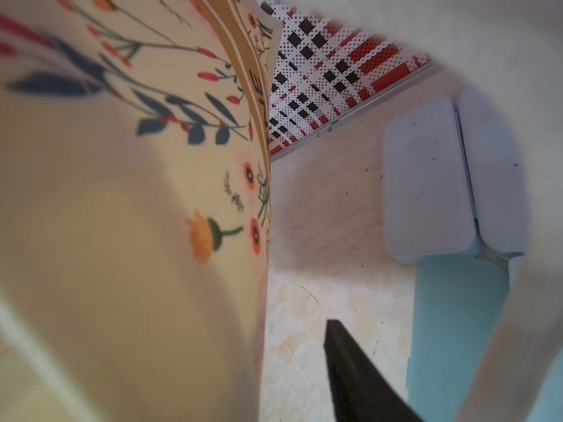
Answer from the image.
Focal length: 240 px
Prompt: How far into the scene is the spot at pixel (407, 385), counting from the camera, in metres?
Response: Approximately 0.246 m.

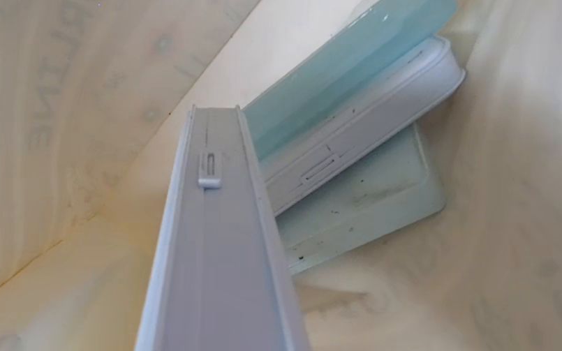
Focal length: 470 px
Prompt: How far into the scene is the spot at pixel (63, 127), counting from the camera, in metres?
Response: Approximately 0.252 m.

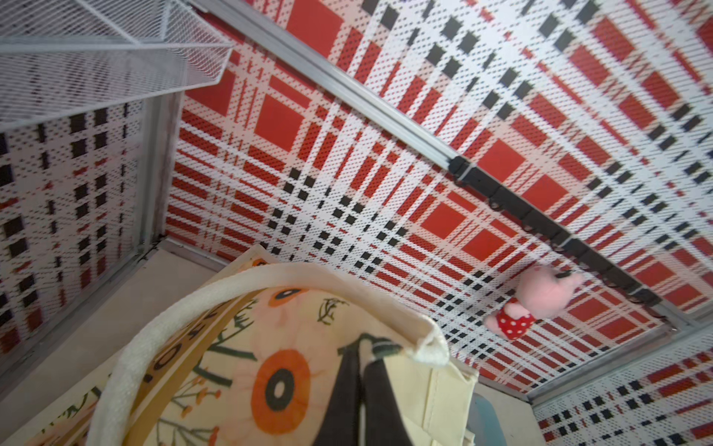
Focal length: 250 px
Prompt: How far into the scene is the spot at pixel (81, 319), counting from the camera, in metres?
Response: Approximately 0.387 m.

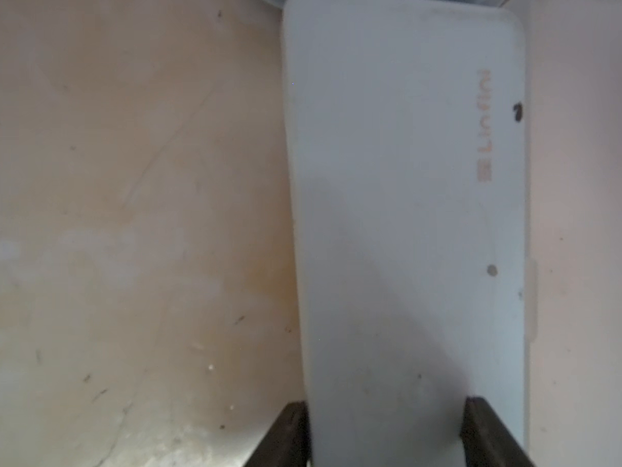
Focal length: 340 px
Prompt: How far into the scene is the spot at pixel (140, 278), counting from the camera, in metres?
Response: Approximately 0.103 m.

